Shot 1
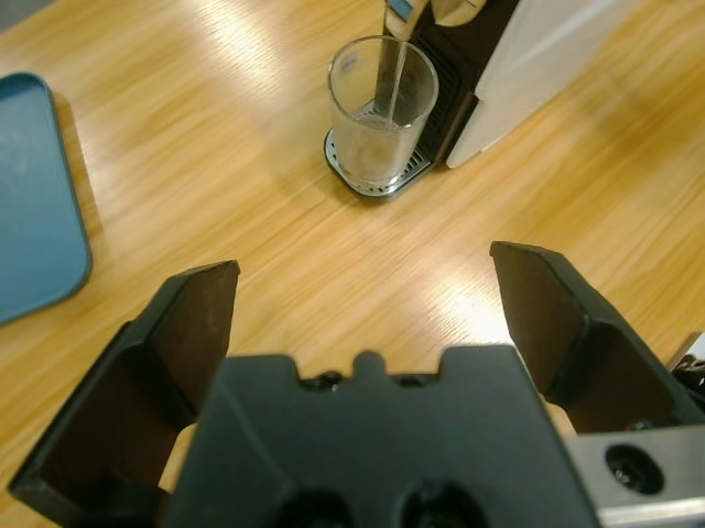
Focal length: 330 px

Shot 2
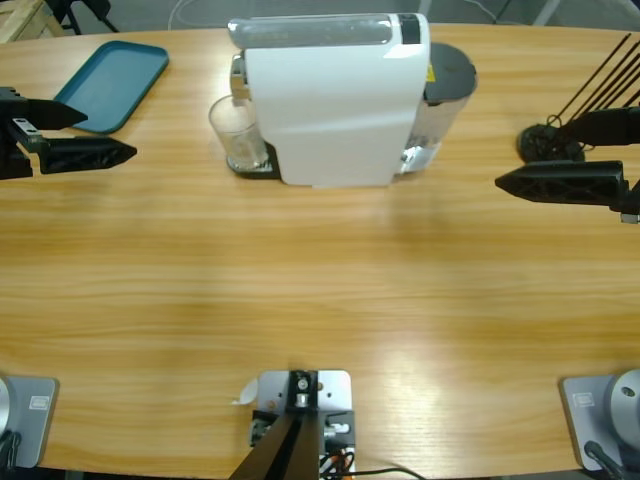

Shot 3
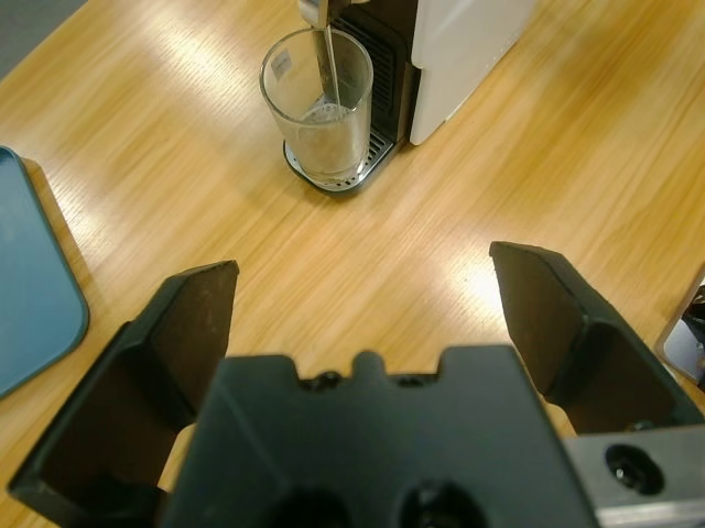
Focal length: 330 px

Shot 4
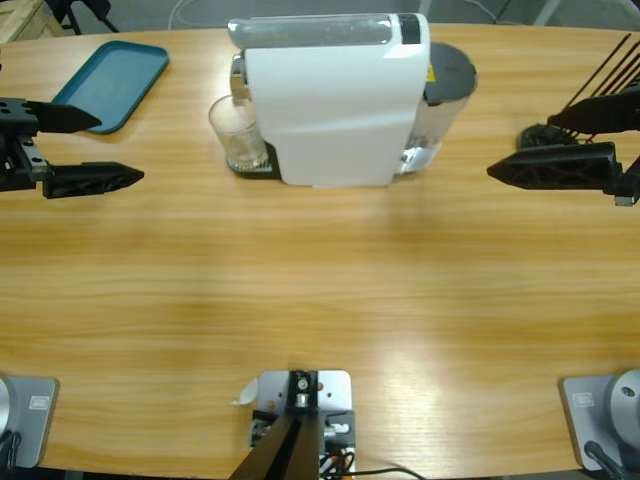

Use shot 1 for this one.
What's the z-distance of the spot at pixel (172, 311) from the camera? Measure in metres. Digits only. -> 0.083
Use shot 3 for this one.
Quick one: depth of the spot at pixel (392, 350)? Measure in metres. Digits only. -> 0.282
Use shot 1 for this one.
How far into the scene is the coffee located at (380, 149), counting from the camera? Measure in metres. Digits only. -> 0.235
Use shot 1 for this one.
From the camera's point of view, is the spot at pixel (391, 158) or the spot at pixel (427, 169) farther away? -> spot at pixel (427, 169)
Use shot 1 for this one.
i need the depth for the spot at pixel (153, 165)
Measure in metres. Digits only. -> 0.307
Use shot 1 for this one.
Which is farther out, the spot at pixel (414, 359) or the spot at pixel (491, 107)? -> spot at pixel (414, 359)
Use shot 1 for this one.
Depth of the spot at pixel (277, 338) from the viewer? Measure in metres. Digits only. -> 0.283
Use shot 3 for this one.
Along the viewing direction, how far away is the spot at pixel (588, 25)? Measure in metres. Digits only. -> 0.339
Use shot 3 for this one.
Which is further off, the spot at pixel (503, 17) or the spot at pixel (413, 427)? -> spot at pixel (503, 17)
